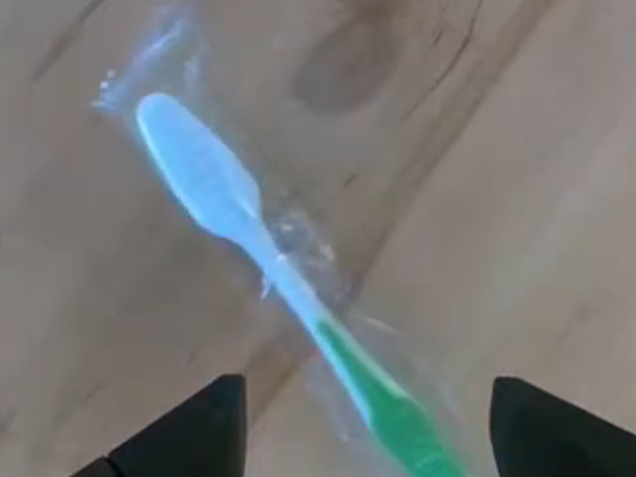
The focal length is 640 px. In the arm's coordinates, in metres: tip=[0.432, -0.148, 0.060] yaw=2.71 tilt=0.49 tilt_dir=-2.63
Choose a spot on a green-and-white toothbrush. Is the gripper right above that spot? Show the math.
Green-and-white toothbrush: pixel (334, 360)
Where the gripper would land: (304, 387)
Offset right in the image ~ 0.007 m
Offset up in the image ~ 0.006 m
Image right, in the arm's axes = (cos(yaw), sin(yaw)) = (cos(2.71), sin(2.71)) = (-0.908, 0.418)
Image up, in the arm's axes = (-sin(yaw), cos(yaw)) = (-0.418, -0.908)
Move = offset right * image right + offset up * image up = 0.007 * (-0.908, 0.418) + 0.006 * (-0.418, -0.908) = (-0.009, -0.003) m
Target = tip + move = (0.432, -0.148) + (-0.009, -0.003) = (0.423, -0.151) m
Distance to move = sqrt((-0.009)**2 + (-0.003)**2) = 0.009 m
Lined up (within 0.02 m)? 0.009 < 0.02, so yes
